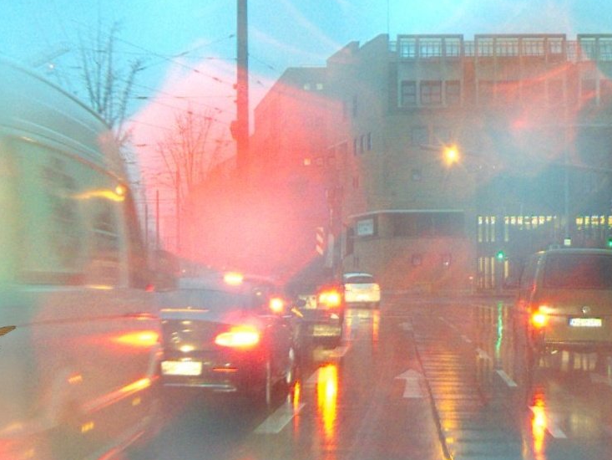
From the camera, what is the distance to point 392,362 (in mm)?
29103

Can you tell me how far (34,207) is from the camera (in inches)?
262

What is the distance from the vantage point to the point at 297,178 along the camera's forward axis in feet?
97.4

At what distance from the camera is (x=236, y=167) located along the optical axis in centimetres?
2969

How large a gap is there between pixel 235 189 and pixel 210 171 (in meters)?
0.64

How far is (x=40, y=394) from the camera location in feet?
20.4

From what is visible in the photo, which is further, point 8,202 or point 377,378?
point 377,378

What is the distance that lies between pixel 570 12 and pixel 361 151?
28.4m

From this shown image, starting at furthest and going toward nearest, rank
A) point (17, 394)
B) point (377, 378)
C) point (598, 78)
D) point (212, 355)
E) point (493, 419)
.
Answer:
point (598, 78) > point (377, 378) > point (493, 419) > point (212, 355) > point (17, 394)

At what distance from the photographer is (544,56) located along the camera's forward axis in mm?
55583

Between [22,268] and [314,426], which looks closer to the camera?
[22,268]

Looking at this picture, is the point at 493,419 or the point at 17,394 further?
the point at 493,419

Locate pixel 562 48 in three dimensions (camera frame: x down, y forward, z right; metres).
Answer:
(-7.24, 55.54, 10.64)

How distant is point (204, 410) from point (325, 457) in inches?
619

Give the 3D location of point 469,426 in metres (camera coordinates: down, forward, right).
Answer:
(2.99, 21.34, 2.61)

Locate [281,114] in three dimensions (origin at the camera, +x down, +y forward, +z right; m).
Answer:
(-2.39, 29.56, -0.50)

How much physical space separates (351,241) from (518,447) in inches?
369

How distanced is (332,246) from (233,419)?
51.3 feet

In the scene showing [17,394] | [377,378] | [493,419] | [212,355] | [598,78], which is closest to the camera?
[17,394]

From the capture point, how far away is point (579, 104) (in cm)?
5549

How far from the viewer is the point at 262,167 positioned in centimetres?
2969

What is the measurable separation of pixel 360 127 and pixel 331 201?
9.42 feet

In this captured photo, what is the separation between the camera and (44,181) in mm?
6828
